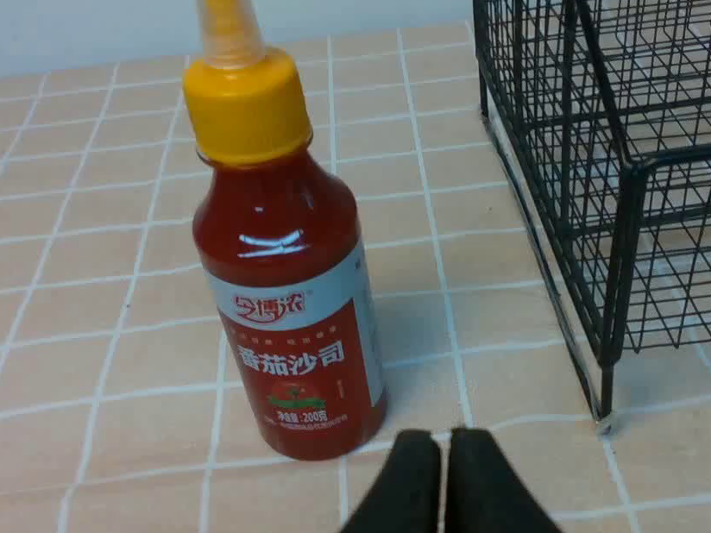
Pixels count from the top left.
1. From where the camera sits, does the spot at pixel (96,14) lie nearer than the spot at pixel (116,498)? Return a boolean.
False
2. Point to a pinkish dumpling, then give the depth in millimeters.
I can't answer that: there isn't a pinkish dumpling in the photo.
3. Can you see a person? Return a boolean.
False
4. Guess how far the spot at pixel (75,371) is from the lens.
~339 mm.
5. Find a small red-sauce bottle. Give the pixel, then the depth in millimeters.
(286,265), 224 mm
